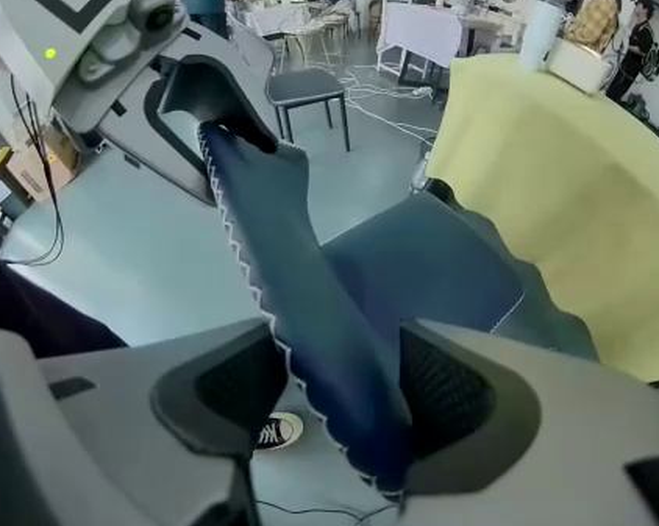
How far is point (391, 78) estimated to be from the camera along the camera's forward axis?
182.6 centimetres

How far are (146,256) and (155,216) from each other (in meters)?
0.277

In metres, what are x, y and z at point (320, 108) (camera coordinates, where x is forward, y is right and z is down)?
(1.604, -0.085, -1.217)

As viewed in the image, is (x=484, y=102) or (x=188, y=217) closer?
(x=484, y=102)

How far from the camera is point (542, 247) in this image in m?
0.524

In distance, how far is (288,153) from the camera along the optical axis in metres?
0.186

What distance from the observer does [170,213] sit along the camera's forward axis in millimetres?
1227

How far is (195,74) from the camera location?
126mm

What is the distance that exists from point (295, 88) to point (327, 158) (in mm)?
465

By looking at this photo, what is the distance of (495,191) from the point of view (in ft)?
1.885

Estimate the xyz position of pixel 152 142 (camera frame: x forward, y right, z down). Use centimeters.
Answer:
(10.8, -10.6, -6.4)

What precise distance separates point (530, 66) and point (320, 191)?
3.542ft

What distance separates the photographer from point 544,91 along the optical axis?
36.1 cm

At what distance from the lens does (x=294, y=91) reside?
37.36 inches

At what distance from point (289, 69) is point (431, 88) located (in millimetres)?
1591

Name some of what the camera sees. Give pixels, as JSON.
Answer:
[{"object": "backrest", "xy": [319, 330]}, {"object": "yellow cloth", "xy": [600, 206]}]

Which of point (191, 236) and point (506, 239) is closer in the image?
point (506, 239)

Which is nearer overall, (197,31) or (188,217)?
(197,31)
